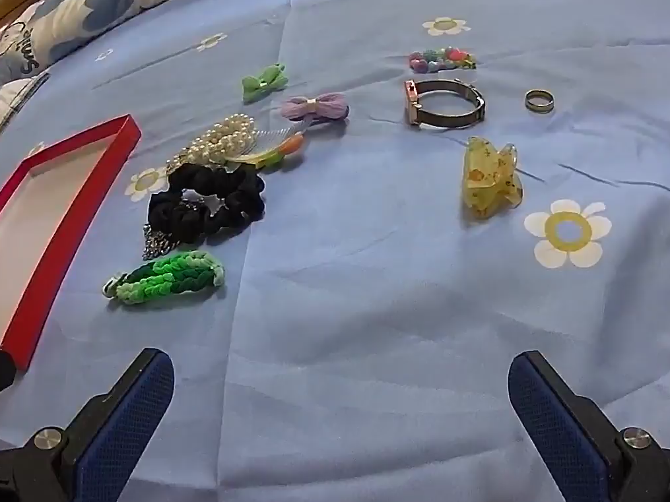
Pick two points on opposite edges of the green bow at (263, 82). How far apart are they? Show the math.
Actual size ≈ 4.4 cm
Opposite edges: (242, 91), (285, 74)
Apparent size = √((285 - 242)² + (91 - 74)²) = 46 px
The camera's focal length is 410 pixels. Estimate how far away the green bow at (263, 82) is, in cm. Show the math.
Depth = focal length · actual size / apparent size = 410 · 4.4 / 46 = 39.2 cm
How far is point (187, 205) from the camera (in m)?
0.264
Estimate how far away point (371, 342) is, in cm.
17.9
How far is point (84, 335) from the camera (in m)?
0.226
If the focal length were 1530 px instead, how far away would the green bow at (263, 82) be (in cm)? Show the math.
Depth = focal length · actual size / apparent size = 1530 · 4.4 / 46 = 146.3 cm
